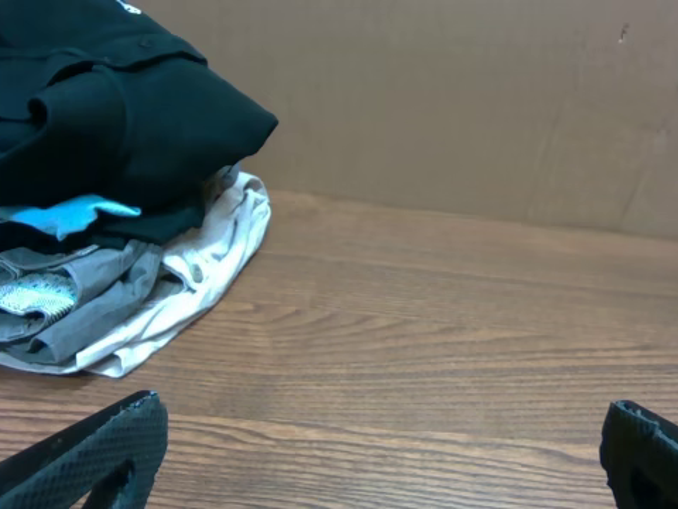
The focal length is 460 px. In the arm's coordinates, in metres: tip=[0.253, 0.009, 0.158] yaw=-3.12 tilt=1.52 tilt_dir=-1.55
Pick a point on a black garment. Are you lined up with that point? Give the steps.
Black garment: pixel (61, 115)
Spot straight below the gripper: below the picture
Offset right in the picture ≈ -0.185 m
Offset up in the picture ≈ 0.194 m
Picture right, in the arm's axes = (cos(yaw), sin(yaw)) = (cos(-3.12), sin(-3.12)) = (-1.000, -0.022)
Picture up, in the arm's axes = (-sin(yaw), cos(yaw)) = (0.022, -1.000)
Move = offset right · picture right + offset up · picture up = -0.185 · (-1.000, -0.022) + 0.194 · (0.022, -1.000) = (0.189, -0.190) m
New position = tip + move = (0.253, 0.009) + (0.189, -0.190) = (0.442, -0.181) m
Length of the move = √(0.189² + (-0.190)²) = 0.268 m
Lined up (within 0.02 m)? 0.268 ≥ 0.02, so no
